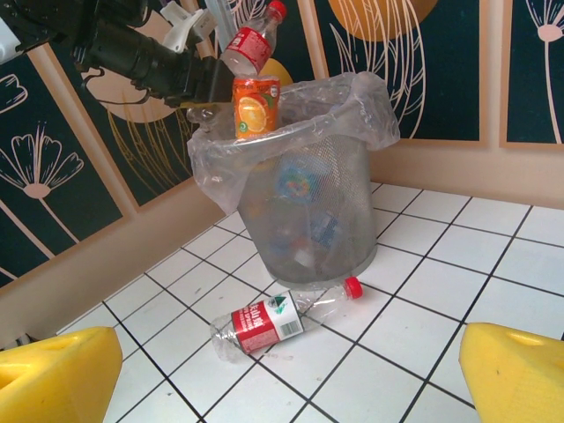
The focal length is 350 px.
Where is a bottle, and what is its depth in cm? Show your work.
Location: (257, 326)
Edges: (213, 345), (359, 284)
Size in pixels = √((359 − 213)² + (345 − 284)²) = 158 px
True size ≈ 22.7 cm
Depth = focal length × true size / size in pixels = 350 × 22.7 / 158 = 50.3 cm
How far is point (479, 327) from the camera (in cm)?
8.4
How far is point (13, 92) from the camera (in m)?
0.628
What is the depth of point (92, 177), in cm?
74.4
